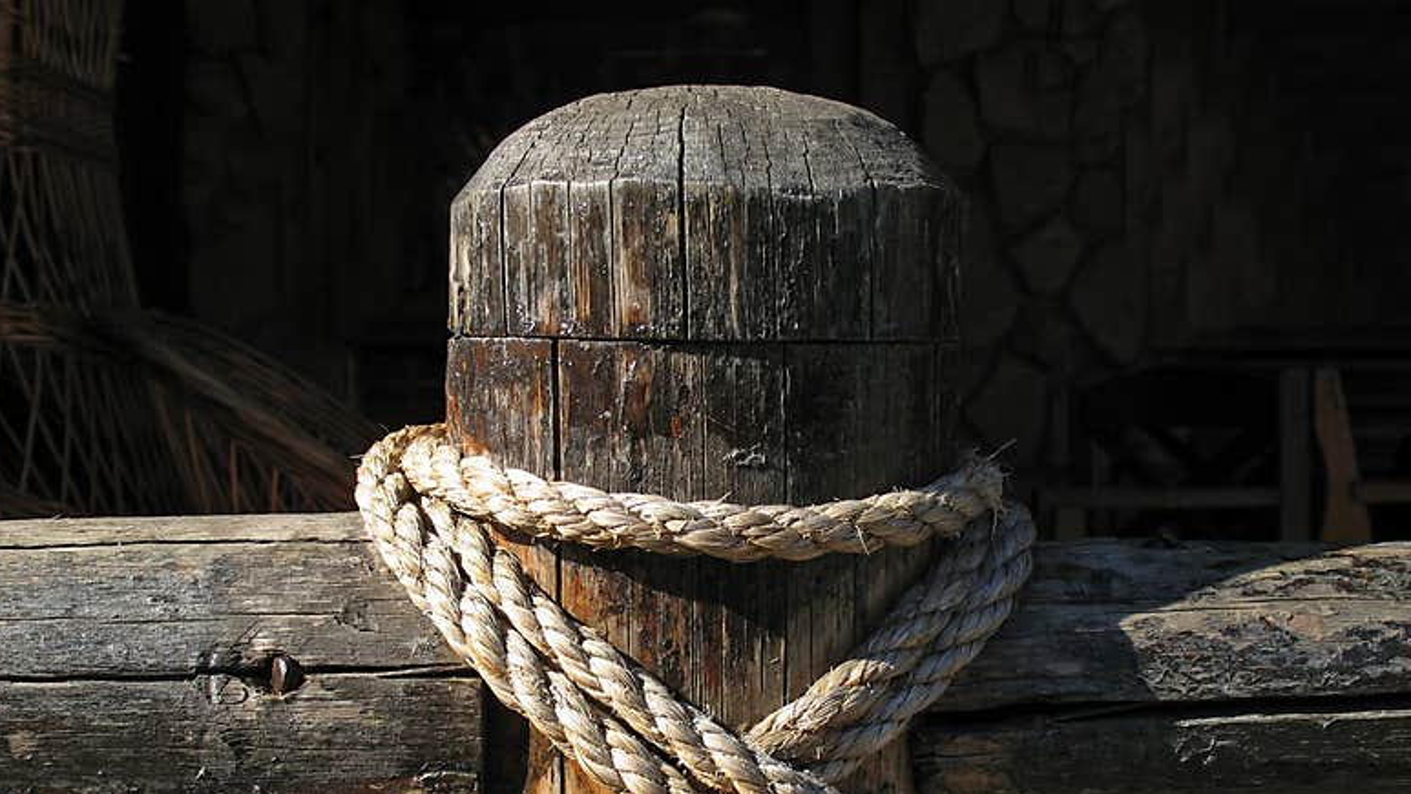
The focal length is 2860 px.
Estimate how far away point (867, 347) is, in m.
0.88
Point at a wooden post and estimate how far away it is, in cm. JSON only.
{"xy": [736, 395], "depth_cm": 86.9}
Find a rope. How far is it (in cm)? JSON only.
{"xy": [670, 734], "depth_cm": 86.0}
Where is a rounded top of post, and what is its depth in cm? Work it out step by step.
Location: (705, 225)
Endpoints: (453, 225), (957, 225)
Apparent size = 957 - 453 = 504 px
Real size ≈ 15.4 cm
Distance = focal length · real size / apparent size = 2860 · 15.4 / 504 = 87.4 cm
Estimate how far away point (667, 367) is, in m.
0.87
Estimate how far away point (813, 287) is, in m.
0.87
